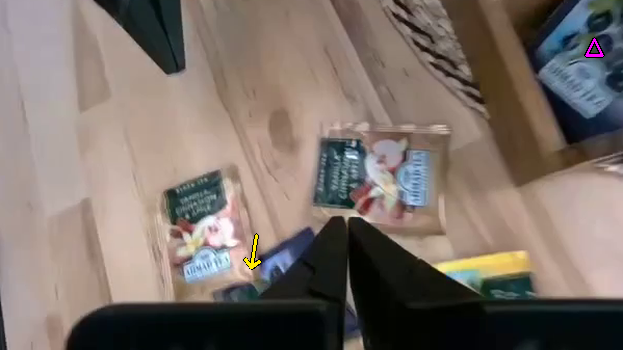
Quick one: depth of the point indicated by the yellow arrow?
About 21 cm.
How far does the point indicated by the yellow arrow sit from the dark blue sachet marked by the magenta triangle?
About 20 cm.
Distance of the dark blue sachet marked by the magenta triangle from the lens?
About 14 cm.
